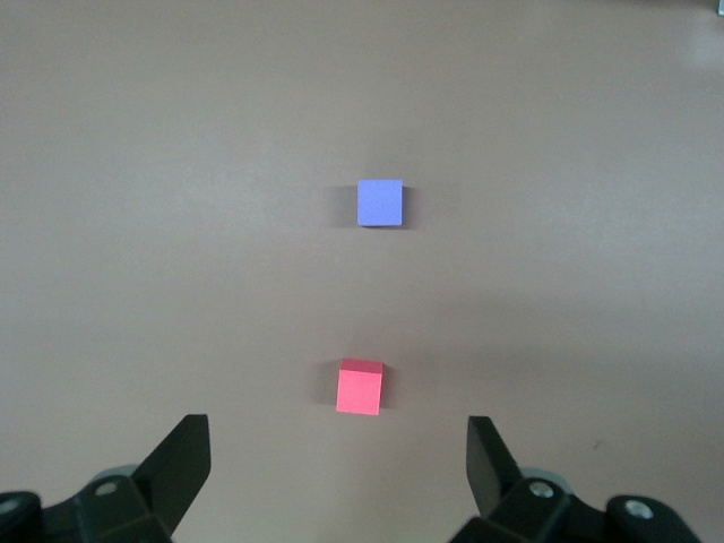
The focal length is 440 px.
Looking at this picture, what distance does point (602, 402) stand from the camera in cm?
67.4

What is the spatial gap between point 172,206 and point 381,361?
15.66 inches

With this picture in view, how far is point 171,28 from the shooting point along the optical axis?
641mm

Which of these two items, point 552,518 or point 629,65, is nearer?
point 552,518

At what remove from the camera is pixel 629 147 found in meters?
0.640

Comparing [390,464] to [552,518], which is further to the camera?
[390,464]

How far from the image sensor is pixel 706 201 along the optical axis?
644mm

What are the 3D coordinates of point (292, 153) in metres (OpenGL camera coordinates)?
(-0.109, 0.184, -0.653)

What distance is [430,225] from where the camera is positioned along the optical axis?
2.157ft

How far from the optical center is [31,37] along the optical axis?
647mm

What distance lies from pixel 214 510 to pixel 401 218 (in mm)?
556

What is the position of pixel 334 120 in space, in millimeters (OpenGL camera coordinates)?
(-46, 231, -647)

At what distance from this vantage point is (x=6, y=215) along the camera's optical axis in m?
0.671

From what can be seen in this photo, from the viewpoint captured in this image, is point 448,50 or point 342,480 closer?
point 448,50

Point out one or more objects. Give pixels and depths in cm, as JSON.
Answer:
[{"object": "red-pink cube", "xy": [360, 388], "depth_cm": 62.4}, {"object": "purple-blue cube", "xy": [381, 203], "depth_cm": 59.7}]

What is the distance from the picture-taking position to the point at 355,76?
2.104 ft

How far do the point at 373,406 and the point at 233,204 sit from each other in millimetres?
365

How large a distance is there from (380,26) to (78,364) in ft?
2.285
